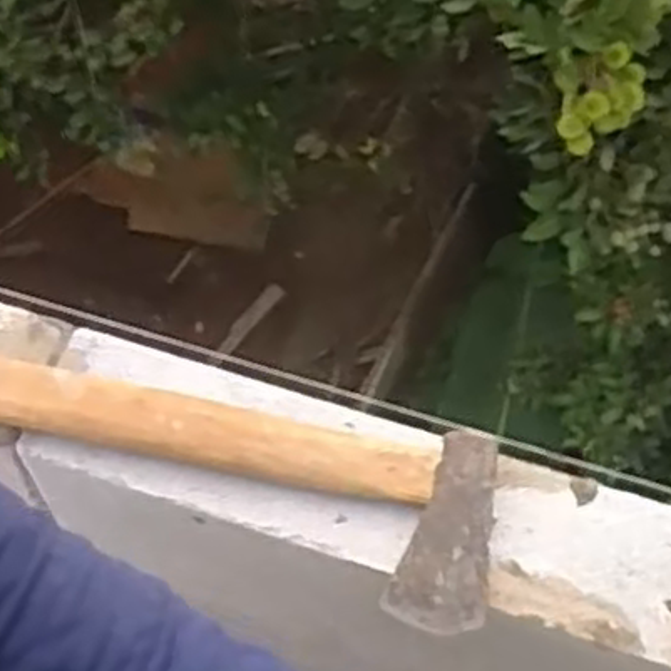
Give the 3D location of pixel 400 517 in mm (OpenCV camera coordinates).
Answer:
(39, 110, 691)

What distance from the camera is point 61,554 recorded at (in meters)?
0.387

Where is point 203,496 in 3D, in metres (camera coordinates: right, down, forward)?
(-0.081, 0.099, 0.702)

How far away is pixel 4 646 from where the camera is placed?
370mm

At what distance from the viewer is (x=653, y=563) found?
684 millimetres

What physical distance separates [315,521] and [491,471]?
0.109 meters

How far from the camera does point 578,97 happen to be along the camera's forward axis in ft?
6.897

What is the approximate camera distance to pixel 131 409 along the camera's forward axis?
2.288 ft

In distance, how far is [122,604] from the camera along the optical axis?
0.381 m

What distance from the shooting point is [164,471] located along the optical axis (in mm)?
705

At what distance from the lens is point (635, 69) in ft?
6.801

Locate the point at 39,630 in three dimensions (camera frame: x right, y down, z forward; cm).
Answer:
(-9.8, 9.8, 37.2)

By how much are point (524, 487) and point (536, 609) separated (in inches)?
3.04

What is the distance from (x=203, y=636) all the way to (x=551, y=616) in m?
0.337

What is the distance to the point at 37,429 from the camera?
710 millimetres
